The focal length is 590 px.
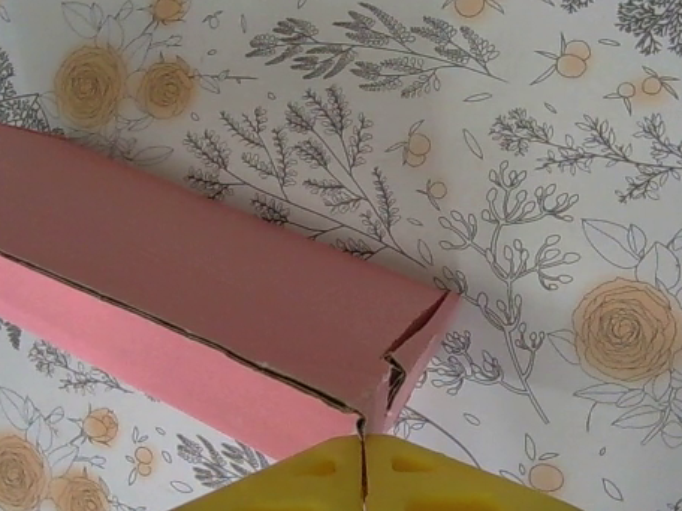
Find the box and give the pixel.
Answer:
(172, 272)

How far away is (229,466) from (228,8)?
205mm

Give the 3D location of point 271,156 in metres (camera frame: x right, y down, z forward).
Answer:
(-0.030, -0.044, 0.255)

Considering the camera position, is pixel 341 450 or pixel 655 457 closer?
pixel 341 450

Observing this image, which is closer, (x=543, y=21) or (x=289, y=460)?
(x=289, y=460)

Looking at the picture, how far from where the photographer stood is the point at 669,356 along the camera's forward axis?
0.21 metres

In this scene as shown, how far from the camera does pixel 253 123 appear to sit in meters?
0.26

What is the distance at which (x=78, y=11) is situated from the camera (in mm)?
281

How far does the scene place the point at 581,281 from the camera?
0.731 ft

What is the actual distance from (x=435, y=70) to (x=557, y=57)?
4.7 cm

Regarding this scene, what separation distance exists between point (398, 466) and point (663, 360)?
0.18 metres

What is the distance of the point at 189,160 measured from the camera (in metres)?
0.27

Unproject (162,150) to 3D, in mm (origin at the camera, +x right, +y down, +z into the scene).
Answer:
(-82, -49, 270)

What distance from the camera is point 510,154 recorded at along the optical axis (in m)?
0.23

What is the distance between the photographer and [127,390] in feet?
0.91

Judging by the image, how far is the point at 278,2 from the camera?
0.25m

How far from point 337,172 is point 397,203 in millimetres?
29

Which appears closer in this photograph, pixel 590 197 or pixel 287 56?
pixel 590 197
